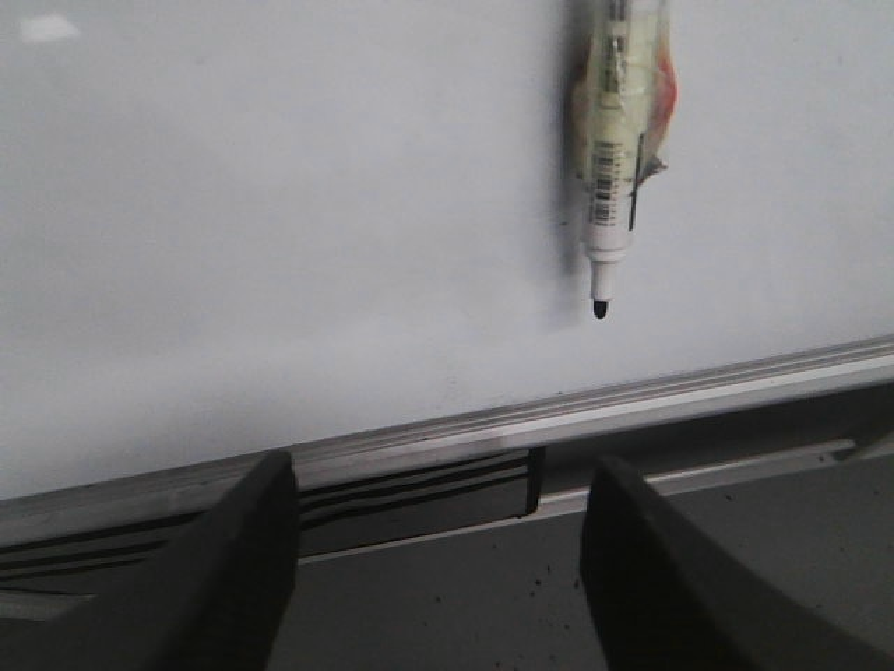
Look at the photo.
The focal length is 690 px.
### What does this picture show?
A white marker with a dark tip and a barcode lies on a pale surface with a metal-like edge, partly over a crumpled reddish and yellowish item, with two dark gripper fingers at the bottom.

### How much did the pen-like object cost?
Can't tell from the photo.

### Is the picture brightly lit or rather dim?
Rather dim.

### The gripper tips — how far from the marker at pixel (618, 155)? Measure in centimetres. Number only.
10.9

